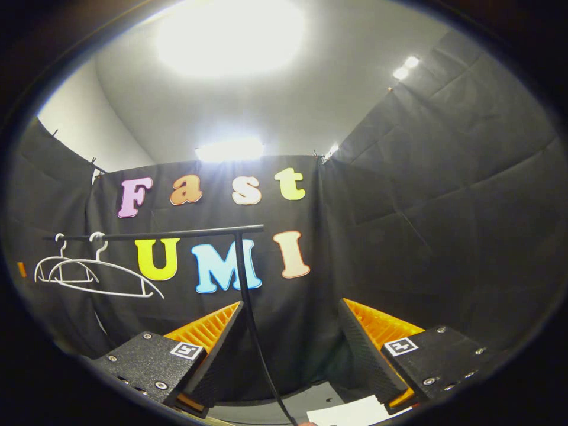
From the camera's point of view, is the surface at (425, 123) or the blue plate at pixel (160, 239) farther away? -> Not visible
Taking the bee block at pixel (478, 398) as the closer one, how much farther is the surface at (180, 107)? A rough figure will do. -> No bee block in view
Give the pixel coordinates of a rail. -> (159, 235)
